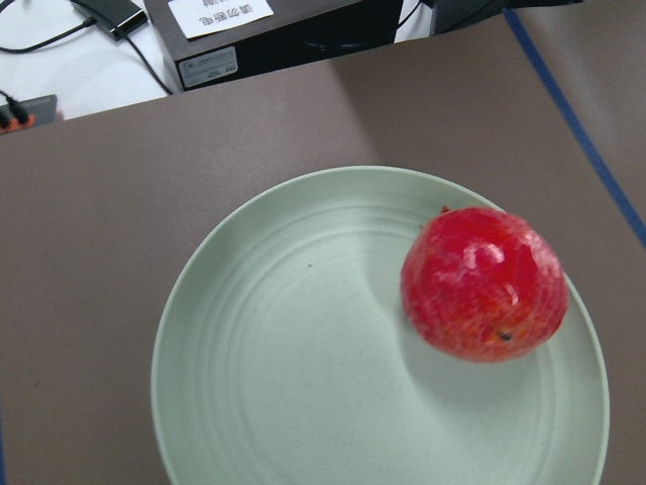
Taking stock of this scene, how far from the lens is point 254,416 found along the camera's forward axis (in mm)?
241

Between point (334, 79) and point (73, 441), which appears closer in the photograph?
point (73, 441)

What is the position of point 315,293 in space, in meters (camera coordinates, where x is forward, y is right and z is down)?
(0.271, -0.005, 0.031)

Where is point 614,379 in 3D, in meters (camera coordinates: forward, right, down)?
(0.267, 0.167, 0.080)

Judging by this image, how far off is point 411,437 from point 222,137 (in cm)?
22.0

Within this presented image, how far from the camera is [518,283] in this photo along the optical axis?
21.5 cm

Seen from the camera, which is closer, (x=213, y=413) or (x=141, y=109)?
(x=213, y=413)

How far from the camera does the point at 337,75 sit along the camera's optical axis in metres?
0.345

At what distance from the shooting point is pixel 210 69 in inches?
15.41

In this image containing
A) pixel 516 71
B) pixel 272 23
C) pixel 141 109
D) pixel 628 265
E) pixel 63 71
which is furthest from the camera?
pixel 63 71

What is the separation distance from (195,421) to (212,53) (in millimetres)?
287

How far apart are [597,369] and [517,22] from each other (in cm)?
28.1

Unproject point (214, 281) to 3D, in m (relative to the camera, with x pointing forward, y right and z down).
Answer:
(0.256, -0.060, 0.022)

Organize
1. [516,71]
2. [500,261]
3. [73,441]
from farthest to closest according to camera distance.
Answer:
[516,71] > [73,441] > [500,261]

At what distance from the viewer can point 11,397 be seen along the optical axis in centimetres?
24.7

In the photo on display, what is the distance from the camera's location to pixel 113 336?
262mm

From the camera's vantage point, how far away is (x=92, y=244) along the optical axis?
11.15 inches

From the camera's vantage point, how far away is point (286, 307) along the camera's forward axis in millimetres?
266

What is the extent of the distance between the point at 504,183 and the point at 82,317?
0.277 meters

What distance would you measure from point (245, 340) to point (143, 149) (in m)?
0.150

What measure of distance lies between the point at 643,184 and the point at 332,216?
22.1cm

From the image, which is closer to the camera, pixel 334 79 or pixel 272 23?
pixel 334 79

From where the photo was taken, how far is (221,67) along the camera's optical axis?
395 mm
